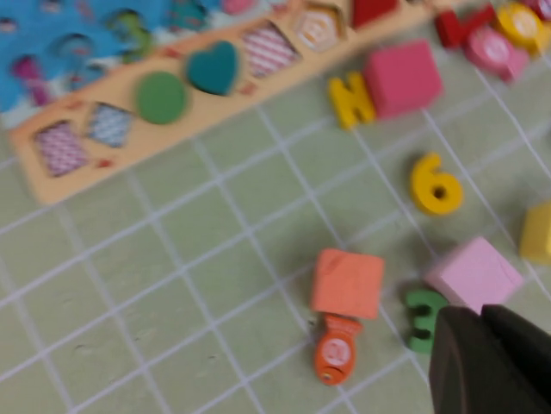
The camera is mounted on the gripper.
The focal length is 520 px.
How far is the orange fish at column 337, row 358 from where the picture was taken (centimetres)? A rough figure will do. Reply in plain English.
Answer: From the viewpoint of this photo, the orange fish at column 337, row 358 is 32cm away.
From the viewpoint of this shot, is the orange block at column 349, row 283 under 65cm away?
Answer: Yes
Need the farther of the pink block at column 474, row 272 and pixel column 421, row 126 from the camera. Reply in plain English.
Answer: Of the pink block at column 474, row 272 and pixel column 421, row 126, the more remote from the camera is pixel column 421, row 126.
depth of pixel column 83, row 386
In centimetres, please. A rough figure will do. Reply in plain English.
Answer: The z-distance from the camera to pixel column 83, row 386 is 32cm.
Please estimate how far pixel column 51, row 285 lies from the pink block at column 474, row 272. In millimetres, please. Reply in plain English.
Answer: Pixel column 51, row 285 and the pink block at column 474, row 272 are 261mm apart.
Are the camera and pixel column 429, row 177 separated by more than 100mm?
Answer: Yes
